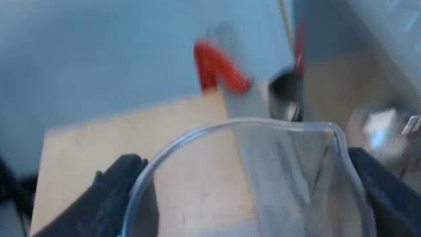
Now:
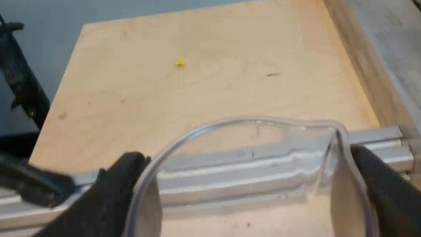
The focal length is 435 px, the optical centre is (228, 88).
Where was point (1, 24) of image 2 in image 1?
out of view
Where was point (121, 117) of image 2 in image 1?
hidden
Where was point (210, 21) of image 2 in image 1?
[142, 124]
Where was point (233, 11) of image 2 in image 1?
[159, 113]
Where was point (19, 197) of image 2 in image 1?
out of view
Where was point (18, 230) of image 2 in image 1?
out of view
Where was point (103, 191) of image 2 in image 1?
on the gripper
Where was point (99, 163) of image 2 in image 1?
out of view
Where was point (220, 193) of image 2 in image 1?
out of view
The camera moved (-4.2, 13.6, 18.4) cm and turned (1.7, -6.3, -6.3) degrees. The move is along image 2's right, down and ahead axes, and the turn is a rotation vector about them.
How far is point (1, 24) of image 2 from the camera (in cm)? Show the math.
Match in image 1: out of view, so can't triangulate
Estimated depth ≈ 64.5 cm
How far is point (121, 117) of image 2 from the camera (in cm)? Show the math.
Match in image 1: hidden, so can't triangulate
Estimated depth ≈ 37.7 cm
